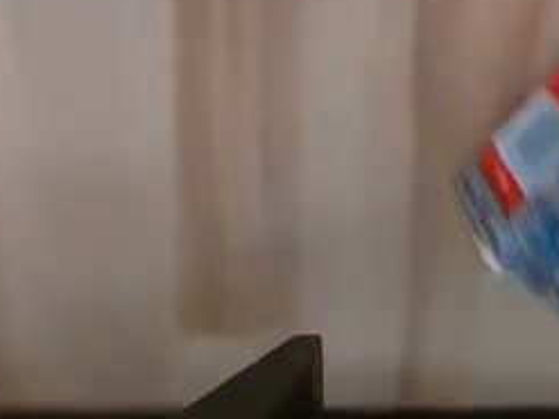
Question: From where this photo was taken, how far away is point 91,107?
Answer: I'd estimate 19 cm.

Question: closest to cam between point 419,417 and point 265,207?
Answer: Point 265,207 is in front.

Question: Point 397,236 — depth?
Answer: It's roughly 21 cm from the lens.

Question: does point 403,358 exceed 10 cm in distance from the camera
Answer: yes

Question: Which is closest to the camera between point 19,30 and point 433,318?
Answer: I'd say point 19,30.

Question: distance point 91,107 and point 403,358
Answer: Looks like 12 cm.

